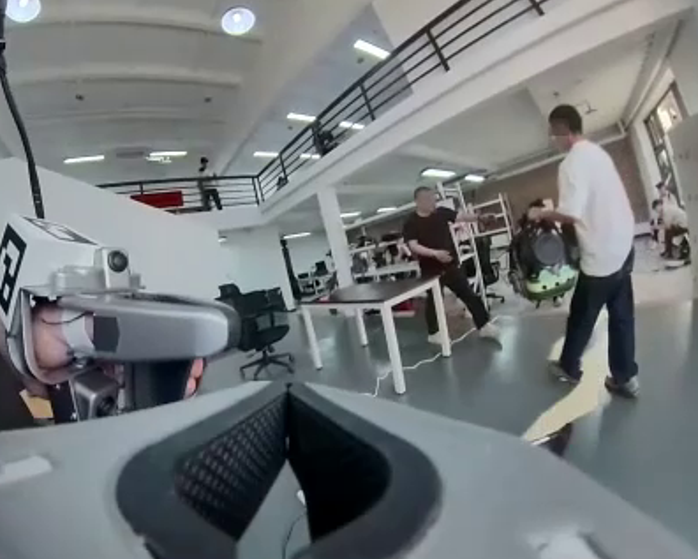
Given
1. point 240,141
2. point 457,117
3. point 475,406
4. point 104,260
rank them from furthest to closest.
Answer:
point 240,141 → point 457,117 → point 475,406 → point 104,260

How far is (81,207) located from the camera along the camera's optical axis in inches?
92.17

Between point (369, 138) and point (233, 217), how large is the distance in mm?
3423

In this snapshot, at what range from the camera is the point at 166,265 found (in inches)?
126.44

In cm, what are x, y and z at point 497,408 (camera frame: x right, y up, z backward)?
(93.2, -79.1, -154.1)

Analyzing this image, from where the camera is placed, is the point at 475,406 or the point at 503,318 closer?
the point at 475,406

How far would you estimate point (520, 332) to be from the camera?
8.202 ft

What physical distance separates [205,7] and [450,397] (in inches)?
232.72

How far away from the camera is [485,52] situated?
6.766ft

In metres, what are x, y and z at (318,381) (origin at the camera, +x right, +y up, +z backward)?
(-0.268, -0.974, -2.472)

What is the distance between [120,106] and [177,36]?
2233mm

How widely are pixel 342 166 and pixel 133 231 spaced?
329.0cm

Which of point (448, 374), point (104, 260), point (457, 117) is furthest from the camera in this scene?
point (457, 117)

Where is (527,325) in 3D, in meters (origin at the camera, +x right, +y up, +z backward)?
(1.844, -0.492, -2.603)

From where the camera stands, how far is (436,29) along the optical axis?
2.45 m

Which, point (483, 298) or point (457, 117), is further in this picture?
point (483, 298)

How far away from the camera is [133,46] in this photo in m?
2.57

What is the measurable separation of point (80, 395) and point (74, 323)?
53mm

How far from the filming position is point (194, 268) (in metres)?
3.62

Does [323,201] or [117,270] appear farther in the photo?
[323,201]

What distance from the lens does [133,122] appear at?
428.6cm

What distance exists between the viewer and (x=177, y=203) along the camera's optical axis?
460.0 centimetres

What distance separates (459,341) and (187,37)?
620.0 cm
